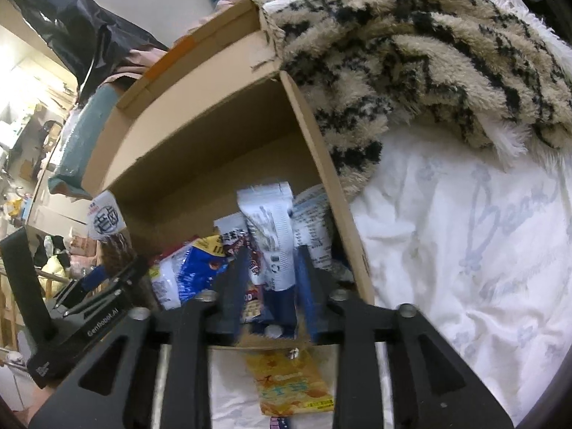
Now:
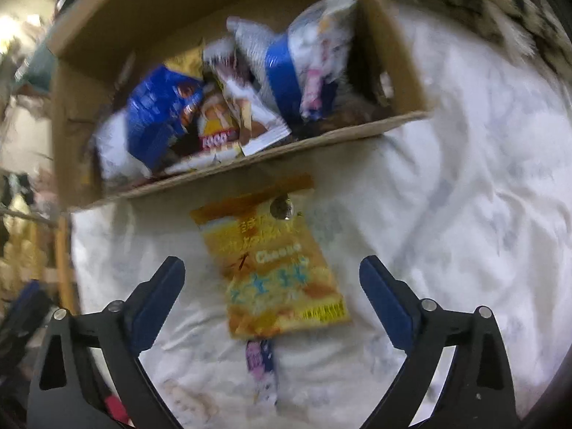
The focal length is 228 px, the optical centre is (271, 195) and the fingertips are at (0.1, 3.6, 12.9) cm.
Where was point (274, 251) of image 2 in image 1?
[286, 375]
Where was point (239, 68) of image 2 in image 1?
[251, 244]
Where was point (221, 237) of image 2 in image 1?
[253, 362]
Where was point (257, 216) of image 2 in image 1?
[275, 355]
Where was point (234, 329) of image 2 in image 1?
[264, 411]
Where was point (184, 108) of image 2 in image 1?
[216, 276]
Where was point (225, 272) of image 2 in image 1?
[257, 382]
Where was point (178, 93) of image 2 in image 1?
[210, 267]
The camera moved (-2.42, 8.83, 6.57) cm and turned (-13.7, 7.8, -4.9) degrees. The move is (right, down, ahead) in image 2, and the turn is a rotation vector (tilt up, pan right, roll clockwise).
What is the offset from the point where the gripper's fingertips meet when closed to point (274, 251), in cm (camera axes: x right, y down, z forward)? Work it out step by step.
Match in image 1: (286, 375)
Lens distortion: too large to triangulate
Estimated depth ≈ 12.4 cm
Right of the camera = (x − centre x) × depth / focal length = (274 − 271) × 12.4 / 228 = 0.2 cm
Down from the camera = (y − centre y) × depth / focal length = (251 − 195) × 12.4 / 228 = 3.0 cm
From the fingertips = (right, down, depth) − fingertips = (0.2, 3.0, 12.4) − (0.1, 3.6, 12.9) = (0.1, -0.6, -0.5) cm
Between the fingers? yes
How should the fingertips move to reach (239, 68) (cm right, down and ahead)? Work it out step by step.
Match in image 1: (251, 244)
Lens distortion: too large to triangulate
Estimated depth ≈ 13.7 cm
Right of the camera ≈ -2.2 cm
Down from the camera ≈ -8.6 cm
From the fingertips = (right, down, depth) − fingertips = (-2.2, -8.6, 13.7) − (0.1, 3.6, 12.9) = (-2.3, -12.2, 0.8) cm
Between the fingers? no
